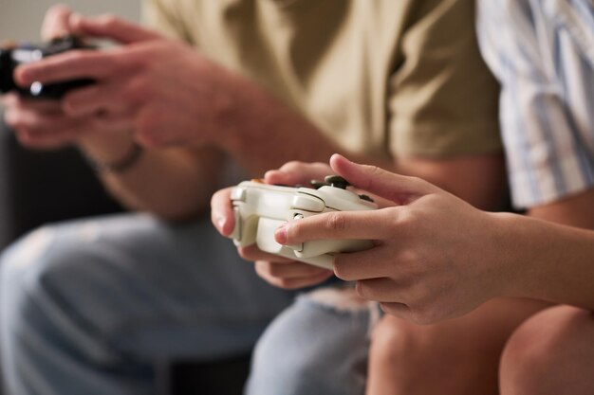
The z-distance from the camera to the white game controller seen at (293, 207) is 1020 millimeters.
